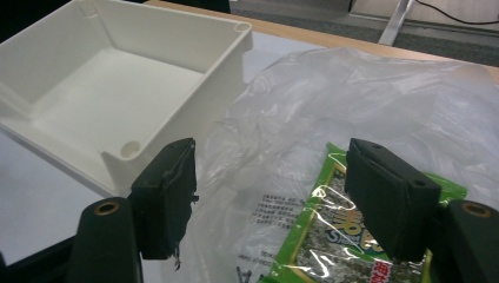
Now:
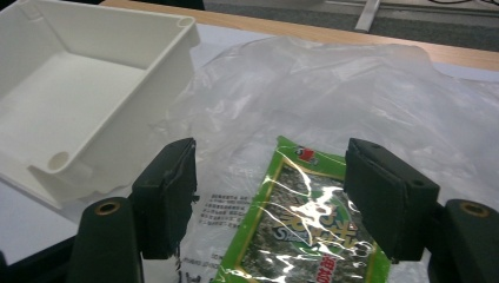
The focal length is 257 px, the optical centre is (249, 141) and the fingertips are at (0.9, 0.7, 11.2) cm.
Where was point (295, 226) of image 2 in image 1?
[348, 230]
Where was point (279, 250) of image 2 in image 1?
[331, 251]
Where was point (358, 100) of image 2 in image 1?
[414, 114]
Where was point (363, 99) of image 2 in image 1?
[419, 113]
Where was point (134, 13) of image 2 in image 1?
[192, 16]
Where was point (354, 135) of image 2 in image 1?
[401, 146]
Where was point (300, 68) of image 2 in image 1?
[357, 79]
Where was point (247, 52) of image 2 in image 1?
[305, 60]
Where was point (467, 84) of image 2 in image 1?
out of view
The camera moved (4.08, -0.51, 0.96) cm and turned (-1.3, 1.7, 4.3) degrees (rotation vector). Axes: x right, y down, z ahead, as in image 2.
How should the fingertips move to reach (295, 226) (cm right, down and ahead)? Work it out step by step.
Match in image 1: (348, 230)
Lens distortion: small
Corrected for the turn = (348, 230) rotated by (1.3, -1.7, -4.3) degrees = (345, 215)
Shift in x = 345 − 295 = 50 px
Pixels from centre = 345 − 249 = 96 px
Depth = (focal length × move right − pixels from centre × move ahead) ÷ shift = (257 × 4.08 − 96 × 0.96) ÷ 50 = (1048.56 − 92.16) ÷ 50 = 956.4 ÷ 50 = 19.1 cm
Right of the camera = (x − centre x) × depth ÷ focal length = (295 − 249) × 19.1 ÷ 257 = 3.4 cm
Down from the camera = (y − centre y) × depth ÷ focal length = (226 − 141) × 19.1 ÷ 257 = 6.3 cm
Offset = (right, down, depth) − fingertips = (3.4, 6.3, 19.1) − (0.9, 0.7, 11.2) = (2.5, 5.6, 7.9) cm
Between the fingers? no
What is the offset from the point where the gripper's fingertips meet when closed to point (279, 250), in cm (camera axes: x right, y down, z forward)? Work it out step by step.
Match in image 1: (331, 251)
Lens distortion: small
Corrected for the turn = (331, 251) rotated by (1.3, -1.7, -4.3) degrees = (330, 237)
Shift in x = 330 − 279 = 51 px
Pixels from centre = 330 − 249 = 81 px
Depth = (focal length × move right − pixels from centre × move ahead) ÷ shift = (257 × 4.08 − 81 × 0.96) ÷ 51 = (1048.56 − 77.76) ÷ 51 = 970.8 ÷ 51 = 19.0 cm
Right of the camera = (x − centre x) × depth ÷ focal length = (279 − 249) × 19.0 ÷ 257 = 2.2 cm
Down from the camera = (y − centre y) × depth ÷ focal length = (250 − 141) × 19.0 ÷ 257 = 8.1 cm
Offset = (right, down, depth) − fingertips = (2.2, 8.1, 19.0) − (0.9, 0.7, 11.2) = (1.3, 7.4, 7.8) cm
Between the fingers? no
